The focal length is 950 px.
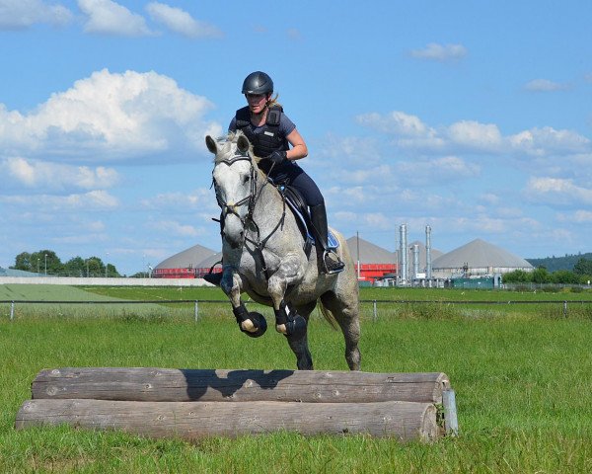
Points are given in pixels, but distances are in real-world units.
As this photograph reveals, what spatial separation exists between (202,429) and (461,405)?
4350mm

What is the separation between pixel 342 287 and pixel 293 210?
2201 mm

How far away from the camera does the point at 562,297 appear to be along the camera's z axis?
7281cm

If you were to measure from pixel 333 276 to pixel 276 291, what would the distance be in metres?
1.70

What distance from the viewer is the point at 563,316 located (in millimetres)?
31656

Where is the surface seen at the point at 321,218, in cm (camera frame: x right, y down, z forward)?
(28, -20, 1052)

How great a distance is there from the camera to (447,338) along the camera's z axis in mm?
22703

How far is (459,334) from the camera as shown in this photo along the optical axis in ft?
77.7

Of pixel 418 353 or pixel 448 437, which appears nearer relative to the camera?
pixel 448 437

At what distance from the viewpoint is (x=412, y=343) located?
21.3 metres

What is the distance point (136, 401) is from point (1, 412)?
2242mm

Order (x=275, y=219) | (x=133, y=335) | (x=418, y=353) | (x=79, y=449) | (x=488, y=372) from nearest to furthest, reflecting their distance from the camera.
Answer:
(x=79, y=449), (x=275, y=219), (x=488, y=372), (x=418, y=353), (x=133, y=335)

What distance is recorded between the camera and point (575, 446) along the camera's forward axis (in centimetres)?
737

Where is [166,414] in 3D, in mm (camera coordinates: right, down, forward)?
(-1243, 1697, 9102)

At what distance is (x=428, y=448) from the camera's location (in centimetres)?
770

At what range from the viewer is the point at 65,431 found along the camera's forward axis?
30.2 feet

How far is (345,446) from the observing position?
773 cm

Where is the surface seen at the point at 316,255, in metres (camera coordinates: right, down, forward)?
(0.22, 0.20, 10.51)

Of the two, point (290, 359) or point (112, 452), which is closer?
point (112, 452)

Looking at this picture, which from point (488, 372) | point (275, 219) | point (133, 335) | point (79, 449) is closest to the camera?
point (79, 449)

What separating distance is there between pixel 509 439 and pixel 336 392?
181cm

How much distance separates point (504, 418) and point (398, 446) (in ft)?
10.3
